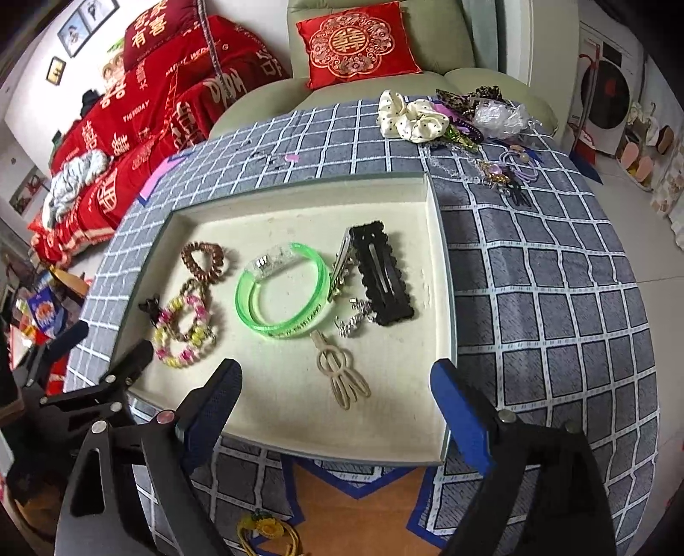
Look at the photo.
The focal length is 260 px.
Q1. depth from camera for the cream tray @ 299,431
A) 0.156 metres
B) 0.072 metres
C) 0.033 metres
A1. A

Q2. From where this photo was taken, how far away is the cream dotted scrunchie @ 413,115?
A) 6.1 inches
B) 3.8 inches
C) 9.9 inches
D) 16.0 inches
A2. C

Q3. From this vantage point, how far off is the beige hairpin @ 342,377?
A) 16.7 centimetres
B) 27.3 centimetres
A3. A

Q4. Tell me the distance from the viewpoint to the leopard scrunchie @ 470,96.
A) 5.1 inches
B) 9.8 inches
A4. B

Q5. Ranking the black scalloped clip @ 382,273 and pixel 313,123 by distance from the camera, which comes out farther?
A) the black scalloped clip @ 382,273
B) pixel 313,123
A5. B

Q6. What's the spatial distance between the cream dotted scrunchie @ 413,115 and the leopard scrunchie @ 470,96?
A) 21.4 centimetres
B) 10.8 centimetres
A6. B

